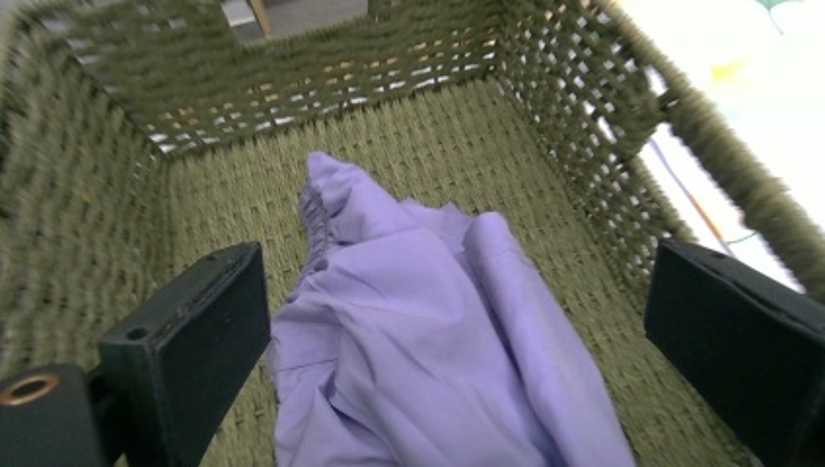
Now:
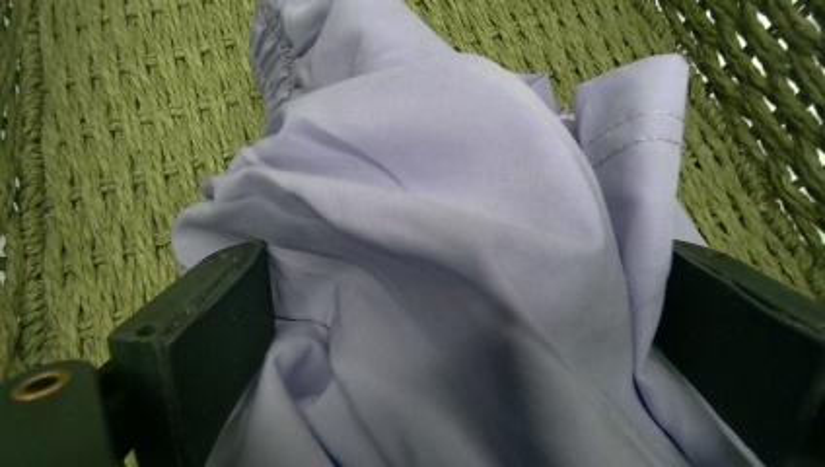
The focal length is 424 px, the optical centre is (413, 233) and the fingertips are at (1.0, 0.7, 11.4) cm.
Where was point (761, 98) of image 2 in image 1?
[608, 220]
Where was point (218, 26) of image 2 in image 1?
[277, 186]
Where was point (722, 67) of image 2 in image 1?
[588, 200]
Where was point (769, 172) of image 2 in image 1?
[621, 265]
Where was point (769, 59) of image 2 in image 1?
[608, 199]
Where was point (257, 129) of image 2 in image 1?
[302, 251]
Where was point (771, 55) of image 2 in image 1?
[607, 198]
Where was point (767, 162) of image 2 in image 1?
[619, 259]
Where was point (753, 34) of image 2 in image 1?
[597, 184]
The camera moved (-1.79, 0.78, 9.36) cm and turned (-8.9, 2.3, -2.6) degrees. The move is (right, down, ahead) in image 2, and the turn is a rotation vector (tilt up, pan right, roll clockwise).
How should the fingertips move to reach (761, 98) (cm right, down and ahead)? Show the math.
Match in image 1: (608, 220)
Lens distortion: small
Corrected for the turn = (608, 220) rotated by (8.9, -2.3, 2.6) degrees = (592, 163)
Disparity in x = 592 - 761 = -169 px
Pixels from centre = 592 - 413 = 179 px
Depth = (focal length * move right - pixels from centre * move ahead) / disparity = (424 * (-1.79) - 179 * 9.36) / (-169) = (-758.96 - 1675.44) / (-169) = -2434.4 / (-169) = 14.4 cm
Right of the camera: about 12.0 cm
Down from the camera: about -4.7 cm
From the fingertips = (right, down, depth) - fingertips = (12.0, -4.7, 14.4) - (1.0, 0.7, 11.4) = (11.0, -5.4, 3.0) cm
If I closed now, would that point be between the fingertips? no
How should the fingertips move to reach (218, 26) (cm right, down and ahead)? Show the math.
Match in image 1: (277, 186)
Lens distortion: small
Corrected for the turn = (277, 186) rotated by (8.9, -2.3, 2.6) degrees = (257, 110)
Disparity in y = 110 - 26 = 84 px
Pixels from centre = 110 - 233 = -123 px
Depth = (focal length * move down - pixels from centre * move ahead) / disparity = (424 * 0.78 - (-123) * 9.36) / 84 = (330.72 - (-1151.28)) / 84 = 1482 / 84 = 17.6 cm
Right of the camera: about -8.2 cm
Down from the camera: about -8.7 cm
From the fingertips = (right, down, depth) - fingertips = (-8.2, -8.7, 17.6) - (1.0, 0.7, 11.4) = (-9.2, -9.4, 6.2) cm
If I closed now, would that point be between the fingertips? no
